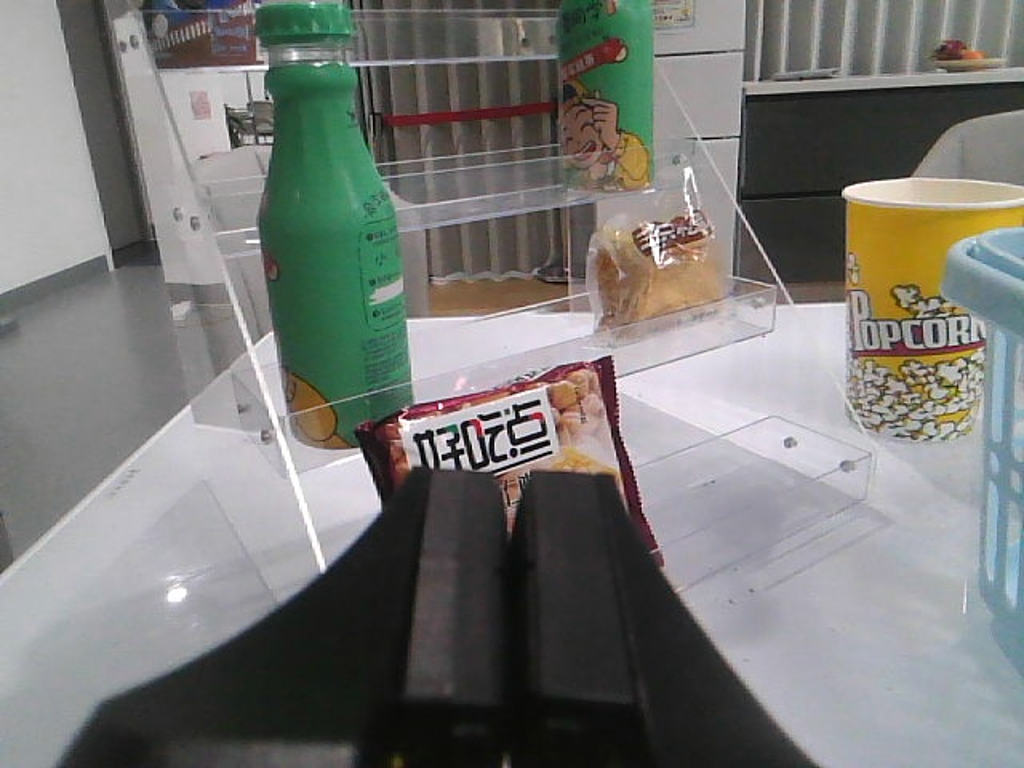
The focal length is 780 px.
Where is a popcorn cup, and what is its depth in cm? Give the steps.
Pixel: (920, 306)
Opposite edges: (933, 178), (933, 440)
Apparent size = 440 - 178 = 262 px
True size ≈ 19.5 cm
Depth = focal length * true size / apparent size = 780 * 19.5 / 262 = 58.1 cm
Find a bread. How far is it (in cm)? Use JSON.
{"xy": [655, 264], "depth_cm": 49.1}
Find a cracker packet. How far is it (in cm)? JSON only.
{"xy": [512, 440], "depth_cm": 37.4}
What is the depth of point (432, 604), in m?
0.084
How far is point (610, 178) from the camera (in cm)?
53.4
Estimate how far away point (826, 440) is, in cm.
58.6
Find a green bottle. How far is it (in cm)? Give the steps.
Pixel: (328, 240)
Opposite edges: (259, 231), (394, 212)
Apparent size = sqrt((394 - 259)^2 + (231 - 212)^2) = 136 px
True size ≈ 6.2 cm
Depth = focal length * true size / apparent size = 780 * 6.2 / 136 = 35.6 cm
